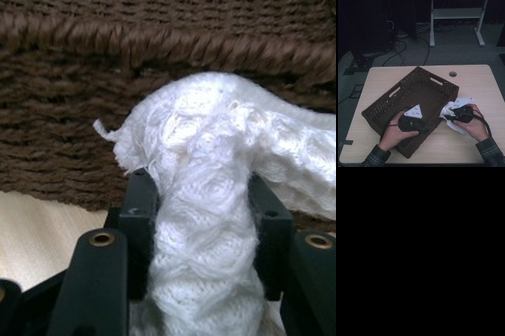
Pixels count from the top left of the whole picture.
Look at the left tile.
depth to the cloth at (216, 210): 6.9cm
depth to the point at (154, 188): 8.2cm
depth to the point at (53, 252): 17.0cm
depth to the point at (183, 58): 8.1cm
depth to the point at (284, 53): 7.8cm
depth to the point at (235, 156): 7.7cm
